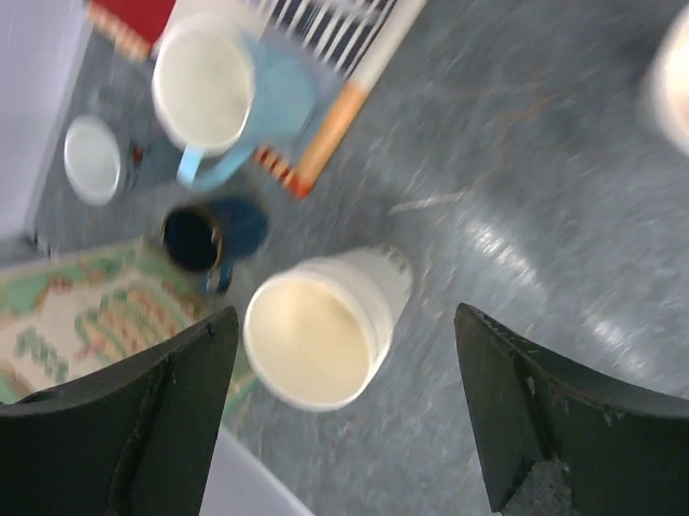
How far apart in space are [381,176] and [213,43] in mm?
163

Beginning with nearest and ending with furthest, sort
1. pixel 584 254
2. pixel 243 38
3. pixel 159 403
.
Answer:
1. pixel 159 403
2. pixel 243 38
3. pixel 584 254

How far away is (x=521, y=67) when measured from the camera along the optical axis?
30.1cm

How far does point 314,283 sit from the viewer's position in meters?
0.248

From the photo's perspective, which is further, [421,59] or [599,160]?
[421,59]

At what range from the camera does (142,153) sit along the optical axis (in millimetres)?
376

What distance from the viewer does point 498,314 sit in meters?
0.353

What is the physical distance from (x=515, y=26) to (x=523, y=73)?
1.30 inches

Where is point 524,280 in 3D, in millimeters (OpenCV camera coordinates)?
(140, 16, 338)

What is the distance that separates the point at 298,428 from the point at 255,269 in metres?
0.187

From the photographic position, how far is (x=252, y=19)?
36.6 centimetres

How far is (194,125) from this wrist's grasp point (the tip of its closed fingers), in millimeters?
213

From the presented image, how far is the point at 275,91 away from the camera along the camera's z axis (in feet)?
0.934

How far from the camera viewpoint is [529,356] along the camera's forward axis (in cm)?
9.5

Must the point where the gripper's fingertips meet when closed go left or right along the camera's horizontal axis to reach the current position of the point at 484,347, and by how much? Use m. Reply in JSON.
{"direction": "right", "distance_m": 0.038}

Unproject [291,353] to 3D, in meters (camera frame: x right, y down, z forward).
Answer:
(-0.040, 0.064, 0.288)

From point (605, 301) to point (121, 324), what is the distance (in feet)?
1.352

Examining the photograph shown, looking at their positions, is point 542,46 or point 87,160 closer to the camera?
point 542,46

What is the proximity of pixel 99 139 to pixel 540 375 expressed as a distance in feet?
1.307

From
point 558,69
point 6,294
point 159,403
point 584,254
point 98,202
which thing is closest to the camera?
point 159,403

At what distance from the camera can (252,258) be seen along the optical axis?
1.431 feet

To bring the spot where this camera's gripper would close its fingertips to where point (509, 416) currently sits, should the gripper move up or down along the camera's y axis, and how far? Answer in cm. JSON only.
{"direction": "down", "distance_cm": 1.7}

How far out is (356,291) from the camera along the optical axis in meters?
0.253

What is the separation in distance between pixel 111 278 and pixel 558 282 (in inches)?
16.11

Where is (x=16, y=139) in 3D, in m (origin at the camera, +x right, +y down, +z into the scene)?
(-0.398, -0.144, 0.497)

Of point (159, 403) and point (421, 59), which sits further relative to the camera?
point (421, 59)

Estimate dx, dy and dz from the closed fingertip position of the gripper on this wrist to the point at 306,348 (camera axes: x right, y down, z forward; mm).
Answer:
(-29, 43, 140)
